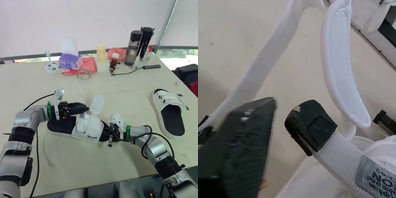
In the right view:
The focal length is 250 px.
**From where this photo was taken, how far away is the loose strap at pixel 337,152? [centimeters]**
The camera is 9.4 cm from the loose strap at pixel 337,152.

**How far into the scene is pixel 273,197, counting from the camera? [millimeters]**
It's roughly 146 mm from the lens.

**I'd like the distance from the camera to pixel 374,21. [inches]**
It's roughly 15.1 in from the lens.

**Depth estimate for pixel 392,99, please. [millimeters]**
Around 319 mm.

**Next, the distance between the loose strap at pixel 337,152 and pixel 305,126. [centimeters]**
Somewhere around 1.6 cm.

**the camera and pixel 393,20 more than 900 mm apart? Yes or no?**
no

